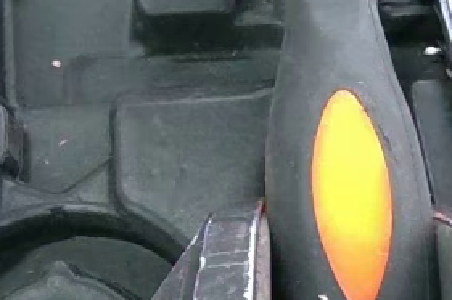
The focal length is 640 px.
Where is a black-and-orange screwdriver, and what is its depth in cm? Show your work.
Position in the image: (348, 198)
Endpoints: (269, 128), (410, 118)
Apparent span = sqrt((410 - 269)**2 + (128 - 118)**2) = 141 px
Real span ~ 2.1 cm
Depth = focal length * real span / apparent span = 640 * 2.1 / 141 = 9.5 cm
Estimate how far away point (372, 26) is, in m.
0.101
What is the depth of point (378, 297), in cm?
8.2
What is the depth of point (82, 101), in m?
0.133
